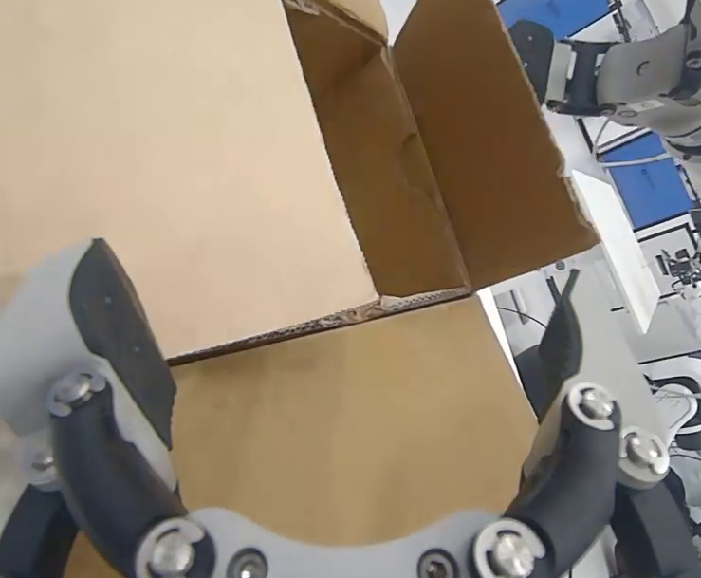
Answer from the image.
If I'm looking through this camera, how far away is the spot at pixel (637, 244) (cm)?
I'd say 206.4 cm.
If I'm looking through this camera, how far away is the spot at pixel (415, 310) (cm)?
I'd say 27.9 cm.
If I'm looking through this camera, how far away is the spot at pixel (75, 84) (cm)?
I'd say 14.5 cm.
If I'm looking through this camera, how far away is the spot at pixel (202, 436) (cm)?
I'd say 15.2 cm.
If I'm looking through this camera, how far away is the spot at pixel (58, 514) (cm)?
I'd say 8.1 cm.
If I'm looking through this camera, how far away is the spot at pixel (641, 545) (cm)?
I'd say 7.7 cm.
